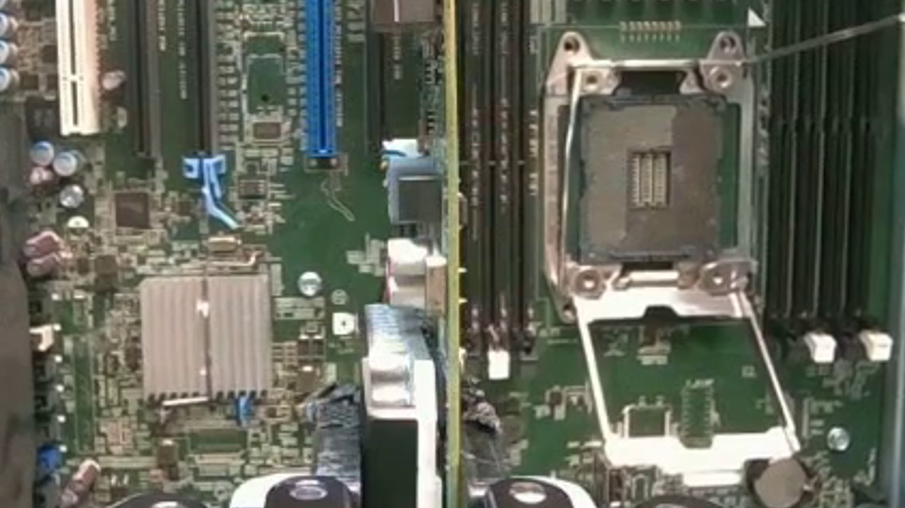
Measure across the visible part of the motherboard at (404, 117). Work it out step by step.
True size ≈ 30.8 cm
Endpoints: (24, 117), (893, 117)
Size in pixels = 893 - 24 = 869 px
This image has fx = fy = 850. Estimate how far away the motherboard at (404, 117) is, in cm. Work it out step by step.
Depth = focal length · true size / size in pixels = 850 · 30.8 / 869 = 30.1 cm
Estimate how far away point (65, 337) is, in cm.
29.8
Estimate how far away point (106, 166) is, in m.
0.29
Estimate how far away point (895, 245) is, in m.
0.30
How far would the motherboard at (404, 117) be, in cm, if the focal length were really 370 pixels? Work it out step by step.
Depth = focal length · true size / size in pixels = 370 · 30.8 / 869 = 13.1 cm
